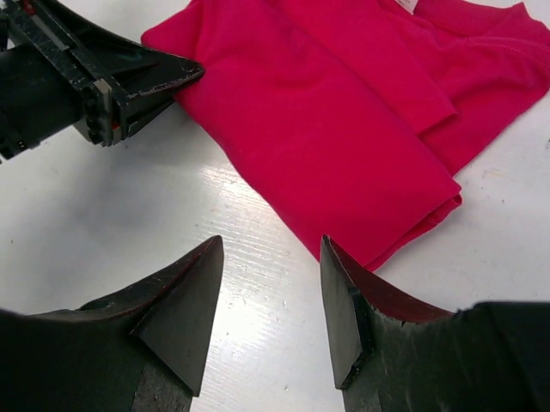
The spot at <398, 154> further away than the spot at <144, 234>? Answer yes or no.
No
Please determine how far apart the spot at <386, 19> and the spot at <240, 360> are. Give it in mm.
Estimated: 285 millimetres.
What's the camera depth reading for the spot at <240, 360>, in mm?
Estimated at 257 millimetres.
